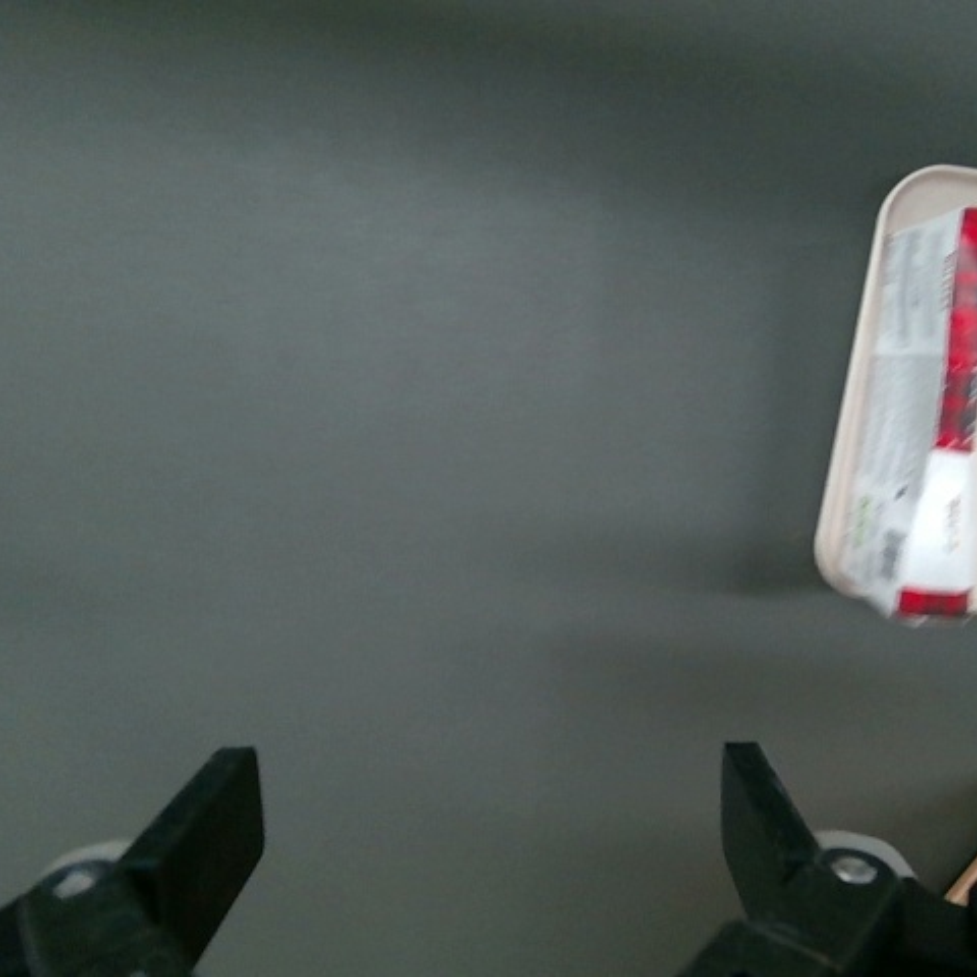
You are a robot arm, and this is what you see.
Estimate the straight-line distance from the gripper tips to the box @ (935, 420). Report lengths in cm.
35.0
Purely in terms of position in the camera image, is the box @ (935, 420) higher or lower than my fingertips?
higher
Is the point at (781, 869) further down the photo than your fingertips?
yes
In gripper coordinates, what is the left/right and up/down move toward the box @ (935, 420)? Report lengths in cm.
right 22.2 / up 5.1
